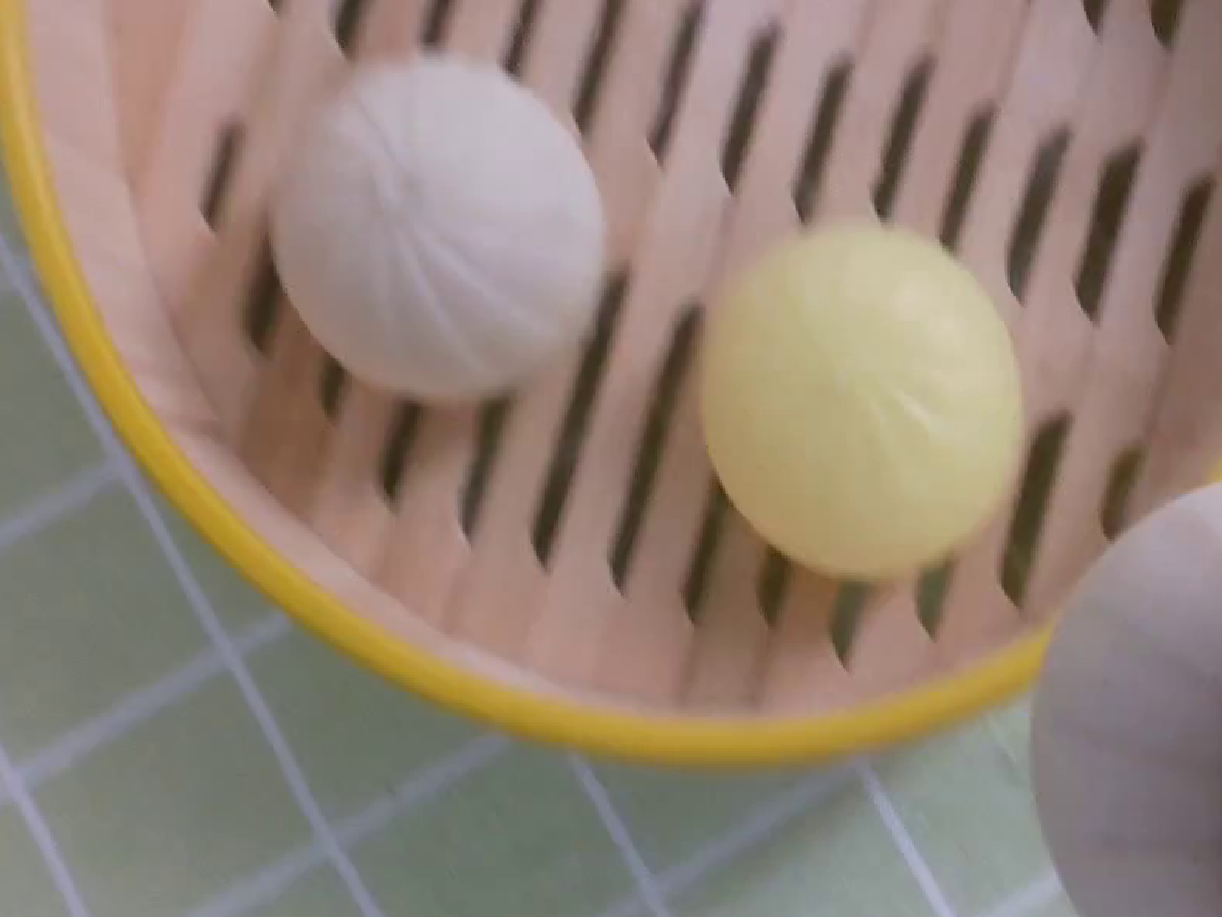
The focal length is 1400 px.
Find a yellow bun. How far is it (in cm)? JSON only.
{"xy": [863, 398], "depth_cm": 22.3}
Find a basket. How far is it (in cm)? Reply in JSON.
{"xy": [1022, 65], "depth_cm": 25.9}
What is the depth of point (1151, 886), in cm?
11.9
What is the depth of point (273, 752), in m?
0.275
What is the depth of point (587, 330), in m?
0.256
